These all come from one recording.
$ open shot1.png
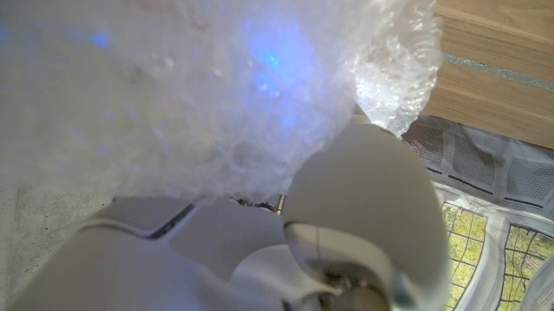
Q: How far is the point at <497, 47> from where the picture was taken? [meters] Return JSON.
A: {"estimate_m": 0.261}
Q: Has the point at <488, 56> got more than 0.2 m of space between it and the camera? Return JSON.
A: {"estimate": true}
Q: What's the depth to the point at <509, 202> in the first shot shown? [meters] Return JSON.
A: {"estimate_m": 0.595}
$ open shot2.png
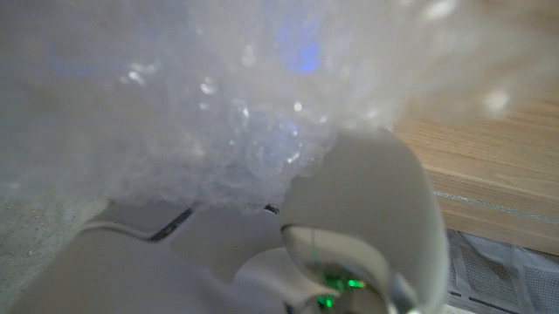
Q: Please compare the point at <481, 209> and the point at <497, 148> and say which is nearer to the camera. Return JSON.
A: {"estimate": "point at <497, 148>"}
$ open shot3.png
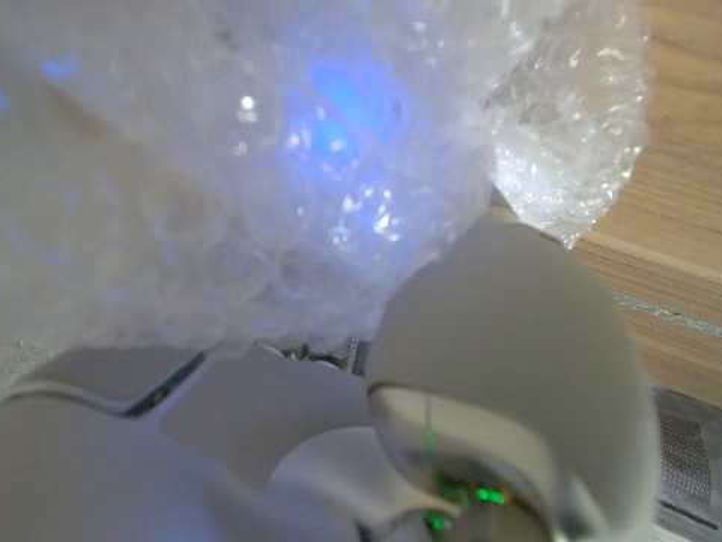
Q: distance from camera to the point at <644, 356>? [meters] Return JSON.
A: {"estimate_m": 0.408}
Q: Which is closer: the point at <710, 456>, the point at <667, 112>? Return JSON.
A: {"estimate": "point at <667, 112>"}
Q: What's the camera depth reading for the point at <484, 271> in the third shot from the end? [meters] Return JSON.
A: {"estimate_m": 0.567}
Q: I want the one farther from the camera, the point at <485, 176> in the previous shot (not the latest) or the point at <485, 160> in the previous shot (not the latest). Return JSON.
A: {"estimate": "point at <485, 176> in the previous shot (not the latest)"}
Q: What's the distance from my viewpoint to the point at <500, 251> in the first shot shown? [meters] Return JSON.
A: {"estimate_m": 0.586}
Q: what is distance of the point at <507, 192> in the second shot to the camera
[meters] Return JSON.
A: {"estimate_m": 0.246}
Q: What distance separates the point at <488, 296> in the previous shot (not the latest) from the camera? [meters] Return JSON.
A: {"estimate_m": 0.492}
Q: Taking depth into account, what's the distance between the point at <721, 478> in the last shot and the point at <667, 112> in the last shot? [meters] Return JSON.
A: {"estimate_m": 0.585}
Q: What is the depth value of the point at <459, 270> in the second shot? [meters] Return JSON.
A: {"estimate_m": 0.497}
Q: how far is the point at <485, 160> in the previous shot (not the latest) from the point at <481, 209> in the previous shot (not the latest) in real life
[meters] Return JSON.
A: {"estimate_m": 0.219}
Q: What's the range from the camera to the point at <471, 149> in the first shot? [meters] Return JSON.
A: {"estimate_m": 0.574}
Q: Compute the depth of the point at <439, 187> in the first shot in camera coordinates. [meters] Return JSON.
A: {"estimate_m": 0.535}
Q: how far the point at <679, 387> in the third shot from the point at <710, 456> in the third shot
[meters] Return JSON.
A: {"estimate_m": 0.088}
